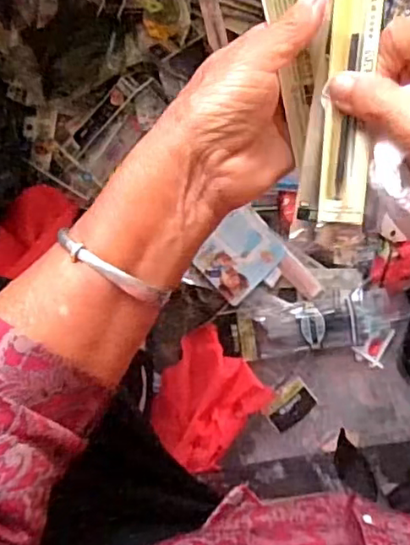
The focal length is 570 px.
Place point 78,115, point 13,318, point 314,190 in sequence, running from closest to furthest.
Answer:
point 13,318, point 314,190, point 78,115

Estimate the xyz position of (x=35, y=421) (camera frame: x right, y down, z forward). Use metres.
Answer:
(-0.071, 0.063, 0.252)

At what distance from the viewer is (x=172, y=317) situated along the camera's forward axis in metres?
0.730

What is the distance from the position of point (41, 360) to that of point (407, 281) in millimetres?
577

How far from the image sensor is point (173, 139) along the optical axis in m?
0.255

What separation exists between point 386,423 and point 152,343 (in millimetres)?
313

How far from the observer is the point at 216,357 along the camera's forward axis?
667mm

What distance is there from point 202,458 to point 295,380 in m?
0.149

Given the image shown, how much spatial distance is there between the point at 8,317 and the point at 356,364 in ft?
1.862

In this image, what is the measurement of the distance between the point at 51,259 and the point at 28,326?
0.032m

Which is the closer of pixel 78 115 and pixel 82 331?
pixel 82 331

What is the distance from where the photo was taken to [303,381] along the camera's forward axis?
0.735m

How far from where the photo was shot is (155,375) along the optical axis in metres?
0.716

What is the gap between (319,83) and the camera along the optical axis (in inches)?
10.99

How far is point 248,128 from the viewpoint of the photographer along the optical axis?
0.255m

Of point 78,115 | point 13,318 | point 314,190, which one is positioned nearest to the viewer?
point 13,318

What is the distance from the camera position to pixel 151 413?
710 millimetres

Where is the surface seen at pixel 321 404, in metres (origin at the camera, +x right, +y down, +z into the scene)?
(0.149, 0.166, 0.738)

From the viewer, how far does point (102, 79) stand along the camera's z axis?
0.662m

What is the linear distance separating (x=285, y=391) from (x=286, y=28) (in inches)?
21.71

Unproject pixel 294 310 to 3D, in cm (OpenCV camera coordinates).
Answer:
(11.3, 4.7, 72.0)

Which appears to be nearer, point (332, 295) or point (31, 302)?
point (31, 302)
